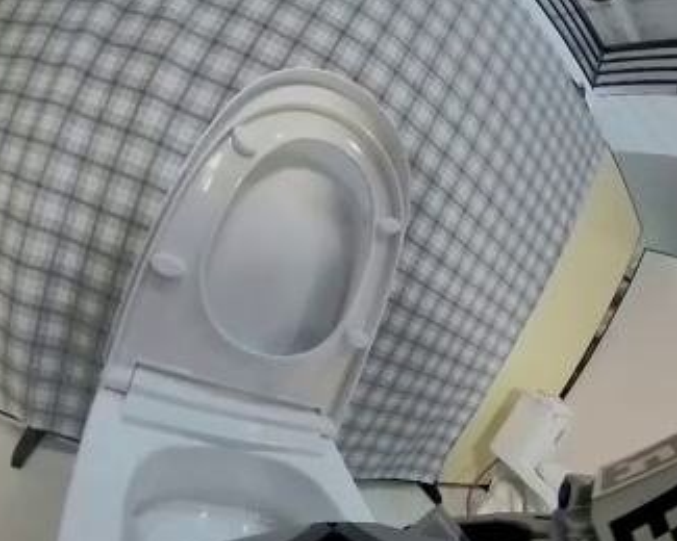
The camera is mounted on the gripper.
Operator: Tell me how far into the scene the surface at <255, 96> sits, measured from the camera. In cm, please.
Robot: 43.2 centimetres
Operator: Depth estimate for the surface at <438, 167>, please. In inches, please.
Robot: 32.6 inches
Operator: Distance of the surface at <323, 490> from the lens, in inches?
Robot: 13.7 inches
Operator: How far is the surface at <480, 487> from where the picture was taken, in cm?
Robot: 122.5 centimetres
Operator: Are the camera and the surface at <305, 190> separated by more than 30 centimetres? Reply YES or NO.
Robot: YES
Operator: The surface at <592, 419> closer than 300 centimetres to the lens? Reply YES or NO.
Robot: YES
